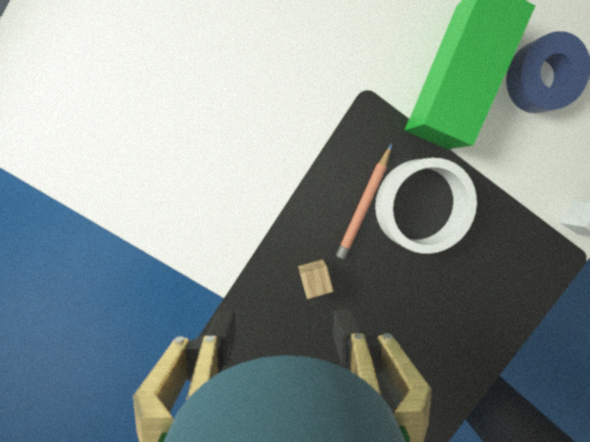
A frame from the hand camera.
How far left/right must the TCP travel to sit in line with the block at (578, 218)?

30.8 centimetres right

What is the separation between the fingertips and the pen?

15.9 centimetres

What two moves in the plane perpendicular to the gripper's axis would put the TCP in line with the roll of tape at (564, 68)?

27.5 centimetres right and 18.8 centimetres up

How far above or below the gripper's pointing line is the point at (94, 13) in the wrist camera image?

22.7 centimetres up

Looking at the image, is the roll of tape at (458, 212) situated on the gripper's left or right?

right

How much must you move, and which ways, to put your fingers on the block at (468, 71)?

16.0 centimetres right, 17.5 centimetres up and 10.5 centimetres forward

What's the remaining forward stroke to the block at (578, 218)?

13.1 centimetres

